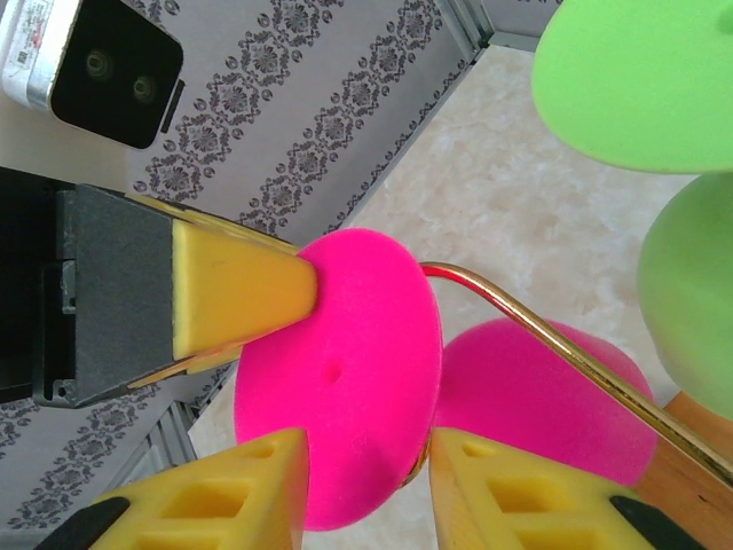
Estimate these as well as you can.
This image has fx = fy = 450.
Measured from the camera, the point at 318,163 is 64 cm away.
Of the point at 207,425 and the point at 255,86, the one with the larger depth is the point at 207,425.
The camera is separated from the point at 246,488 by 7 cm.
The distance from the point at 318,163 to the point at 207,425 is 41 cm.
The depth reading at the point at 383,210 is 61 cm.
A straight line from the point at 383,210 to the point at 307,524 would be 53 cm long.
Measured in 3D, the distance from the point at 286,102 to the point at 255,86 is 5 cm.
